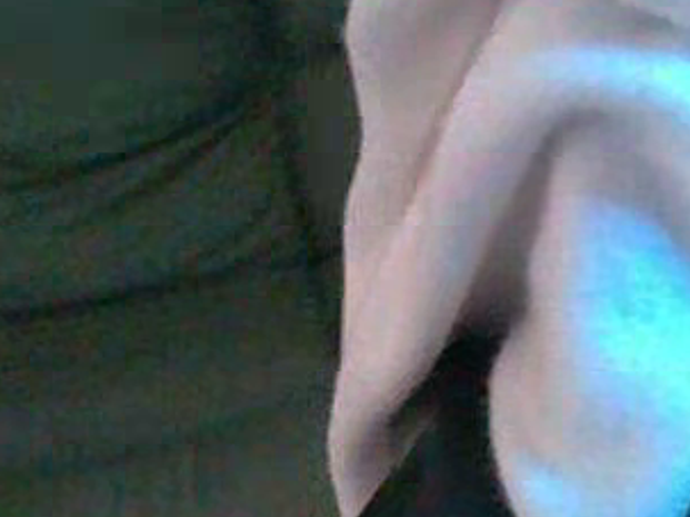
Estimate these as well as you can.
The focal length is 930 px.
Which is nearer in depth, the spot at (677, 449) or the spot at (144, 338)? the spot at (677, 449)
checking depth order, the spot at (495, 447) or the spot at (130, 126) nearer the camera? the spot at (495, 447)
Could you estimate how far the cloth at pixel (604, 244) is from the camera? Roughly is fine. 61 mm
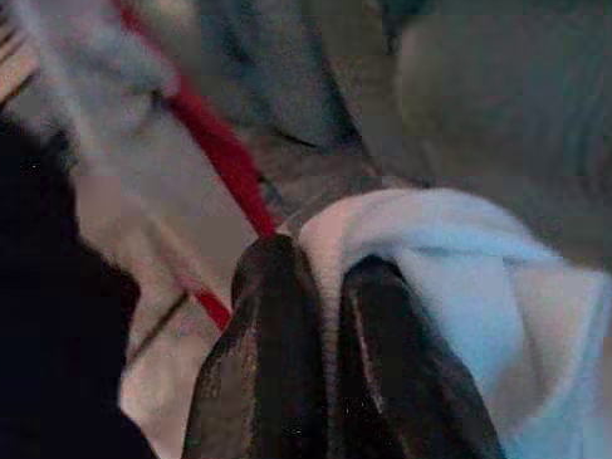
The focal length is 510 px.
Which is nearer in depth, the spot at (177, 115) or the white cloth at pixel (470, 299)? the white cloth at pixel (470, 299)
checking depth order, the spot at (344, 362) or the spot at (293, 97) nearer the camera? the spot at (344, 362)
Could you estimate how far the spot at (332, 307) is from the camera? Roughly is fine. 74 mm
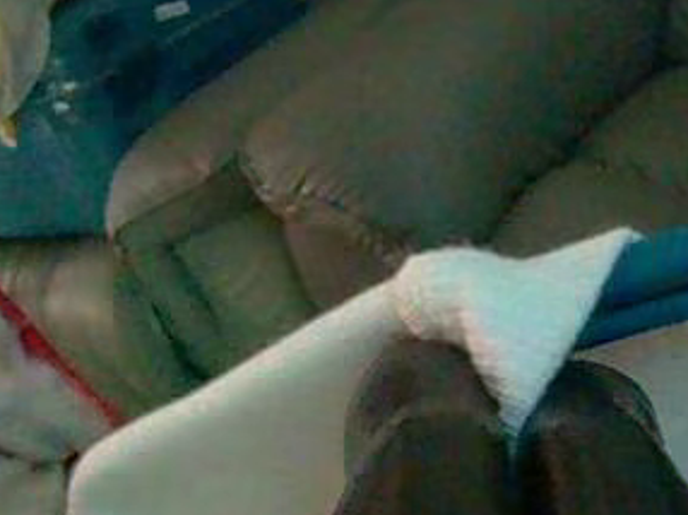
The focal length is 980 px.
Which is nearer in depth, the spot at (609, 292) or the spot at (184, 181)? the spot at (609, 292)
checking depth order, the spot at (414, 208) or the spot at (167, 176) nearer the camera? the spot at (414, 208)
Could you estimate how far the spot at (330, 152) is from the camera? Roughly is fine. 811 mm
